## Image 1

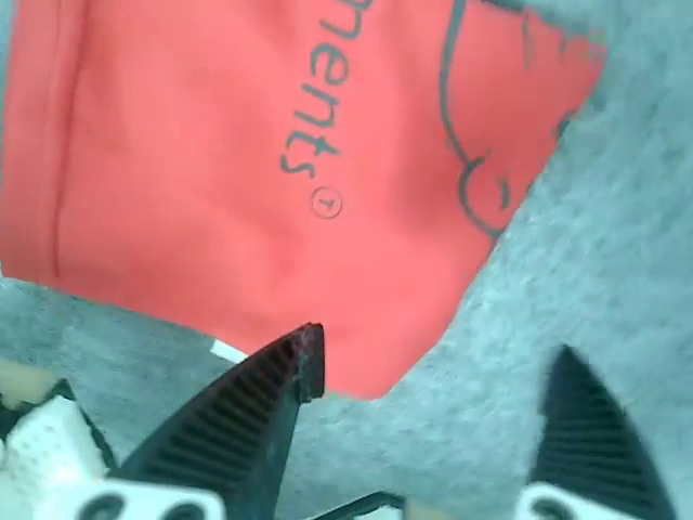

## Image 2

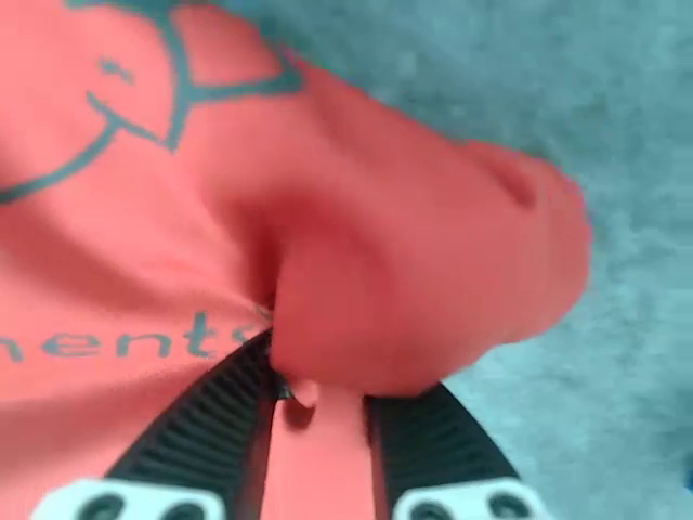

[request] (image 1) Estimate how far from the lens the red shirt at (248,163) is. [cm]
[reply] 18.6 centimeters.
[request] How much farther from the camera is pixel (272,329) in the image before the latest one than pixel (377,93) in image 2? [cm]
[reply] 12.4 centimeters.
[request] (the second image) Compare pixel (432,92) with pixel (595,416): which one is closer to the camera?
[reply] Pixel (432,92).
